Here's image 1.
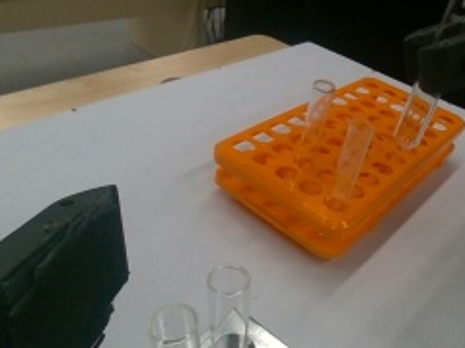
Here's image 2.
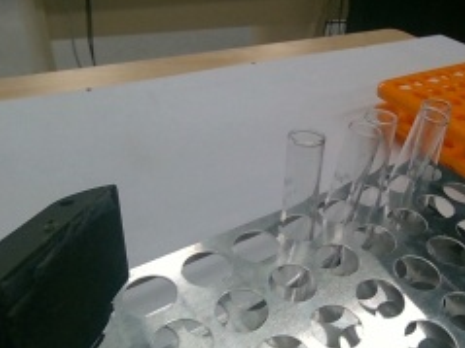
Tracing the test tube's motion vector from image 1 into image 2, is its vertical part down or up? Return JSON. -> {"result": "up"}
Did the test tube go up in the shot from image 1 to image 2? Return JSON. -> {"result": "yes"}
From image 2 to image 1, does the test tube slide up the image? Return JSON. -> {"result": "no"}
